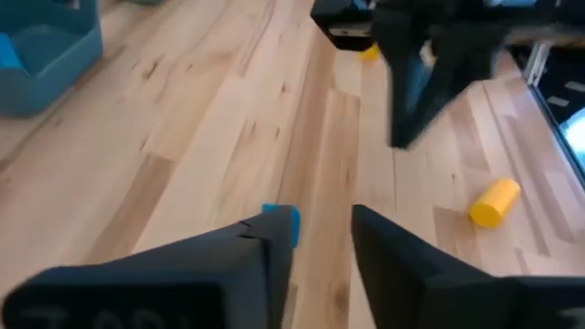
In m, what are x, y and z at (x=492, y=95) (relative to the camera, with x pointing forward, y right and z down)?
(0.489, 0.328, -0.120)

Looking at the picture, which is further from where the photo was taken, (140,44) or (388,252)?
(140,44)

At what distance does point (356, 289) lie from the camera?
24.5 cm

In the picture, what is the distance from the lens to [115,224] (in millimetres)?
233

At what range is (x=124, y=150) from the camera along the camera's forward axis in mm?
274

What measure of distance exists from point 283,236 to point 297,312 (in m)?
0.17

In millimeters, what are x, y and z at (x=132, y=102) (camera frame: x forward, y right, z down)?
(310, -171, -68)

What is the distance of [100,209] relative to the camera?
237mm

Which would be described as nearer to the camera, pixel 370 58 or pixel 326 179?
pixel 326 179

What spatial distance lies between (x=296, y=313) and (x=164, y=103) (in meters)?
0.25

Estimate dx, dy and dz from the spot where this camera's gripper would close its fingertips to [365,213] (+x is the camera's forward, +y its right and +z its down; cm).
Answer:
(-1.3, 1.3, -0.4)

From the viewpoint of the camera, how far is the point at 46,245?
0.700 ft

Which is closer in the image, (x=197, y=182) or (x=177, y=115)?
(x=197, y=182)

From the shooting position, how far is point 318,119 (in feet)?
1.17

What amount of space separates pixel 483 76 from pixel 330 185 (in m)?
0.16

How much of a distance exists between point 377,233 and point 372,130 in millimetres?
305

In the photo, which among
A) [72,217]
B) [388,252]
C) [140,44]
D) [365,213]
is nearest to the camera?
[388,252]

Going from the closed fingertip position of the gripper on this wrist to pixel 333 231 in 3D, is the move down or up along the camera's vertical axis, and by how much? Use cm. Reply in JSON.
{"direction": "down", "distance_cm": 4.0}

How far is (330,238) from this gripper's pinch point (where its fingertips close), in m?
0.17

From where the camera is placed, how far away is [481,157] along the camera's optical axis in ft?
1.26

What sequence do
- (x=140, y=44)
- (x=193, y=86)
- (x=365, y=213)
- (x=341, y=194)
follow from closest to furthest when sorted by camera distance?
(x=365, y=213)
(x=341, y=194)
(x=193, y=86)
(x=140, y=44)

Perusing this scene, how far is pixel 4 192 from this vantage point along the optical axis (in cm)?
22.8

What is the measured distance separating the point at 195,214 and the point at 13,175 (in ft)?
0.48

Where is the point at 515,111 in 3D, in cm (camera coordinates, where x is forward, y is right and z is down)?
(47.6, 35.6, -9.2)

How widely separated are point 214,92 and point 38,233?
21.0 cm

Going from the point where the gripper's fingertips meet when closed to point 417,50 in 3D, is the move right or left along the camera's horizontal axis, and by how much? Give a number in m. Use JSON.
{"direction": "right", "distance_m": 0.067}

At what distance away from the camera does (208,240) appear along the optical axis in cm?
6.2
